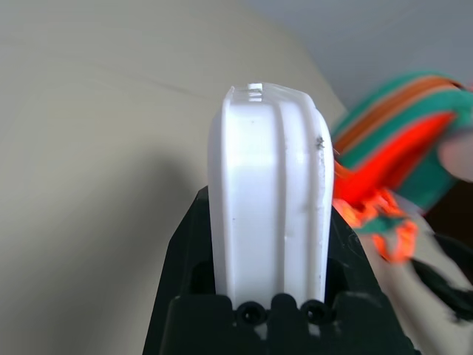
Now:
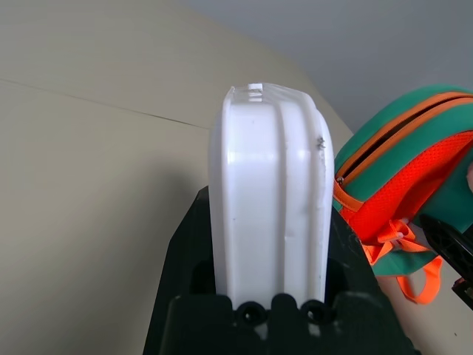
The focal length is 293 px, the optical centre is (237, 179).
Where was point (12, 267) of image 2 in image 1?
[64, 213]
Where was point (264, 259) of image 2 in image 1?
moved
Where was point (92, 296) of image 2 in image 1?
[127, 240]
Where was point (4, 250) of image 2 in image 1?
[56, 199]
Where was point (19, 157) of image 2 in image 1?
[56, 121]
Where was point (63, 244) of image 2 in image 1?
[100, 197]
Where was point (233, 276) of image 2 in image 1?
moved
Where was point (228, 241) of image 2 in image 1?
moved
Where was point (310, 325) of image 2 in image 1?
on the gripper
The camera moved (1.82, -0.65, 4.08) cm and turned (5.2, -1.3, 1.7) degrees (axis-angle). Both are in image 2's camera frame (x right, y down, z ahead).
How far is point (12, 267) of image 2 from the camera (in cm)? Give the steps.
Match in image 1: (64, 213)
Lens distortion: small
Corrected for the turn = (64, 213) rotated by (-5.2, 1.3, -1.7) degrees = (72, 245)
Parallax in x = 72 − 12 = 60 px
Pixels from centre = 72 − 237 = -165 px
Depth = (focal length × move right − pixels from centre × move ahead) ÷ parallax = (293 × 1.82 − (-165) × 4.08) ÷ 60 = (533.26 − (-673.2)) ÷ 60 = 1206.46 ÷ 60 = 20.1 cm
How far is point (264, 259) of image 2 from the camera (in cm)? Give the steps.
Match in image 1: it moved, so can't triangulate
Depth ≈ 7.1 cm
